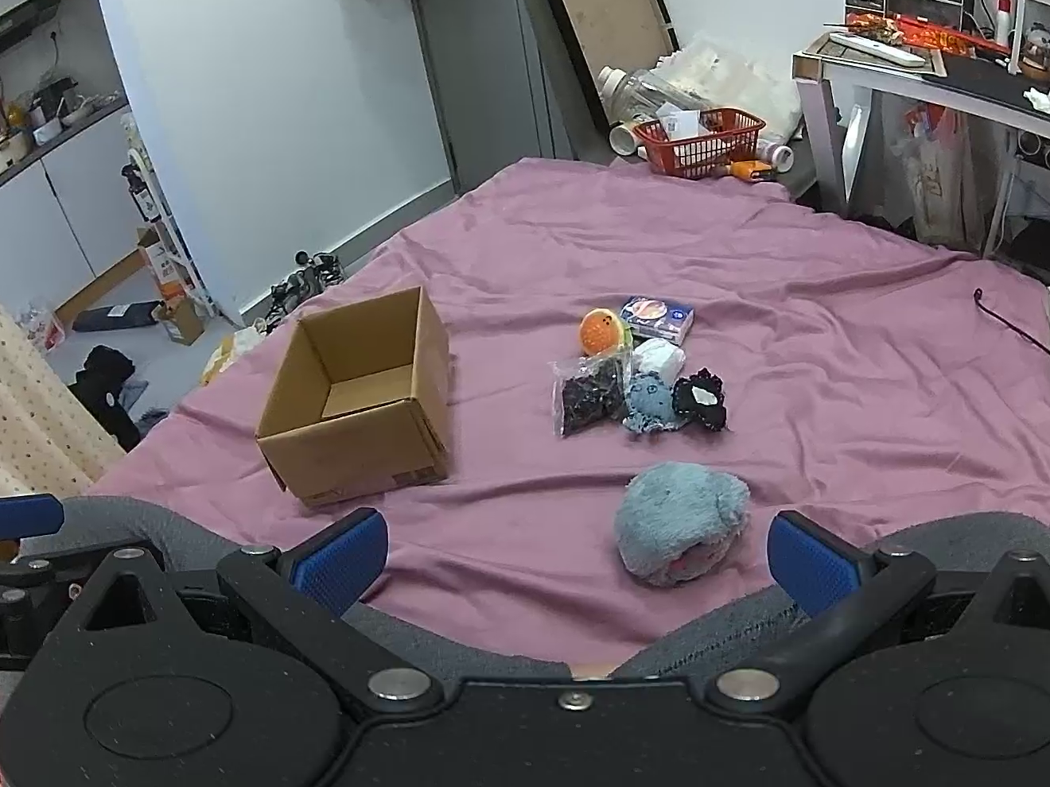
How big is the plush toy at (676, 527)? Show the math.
Actual span ≈ 9.3 cm
Endpoints: (651, 584), (704, 466)
Apparent span = sqrt((704 - 651)^2 + (584 - 466)^2) = 129 px
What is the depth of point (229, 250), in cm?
147.5
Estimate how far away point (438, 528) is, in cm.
47.0
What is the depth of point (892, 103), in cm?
98.5
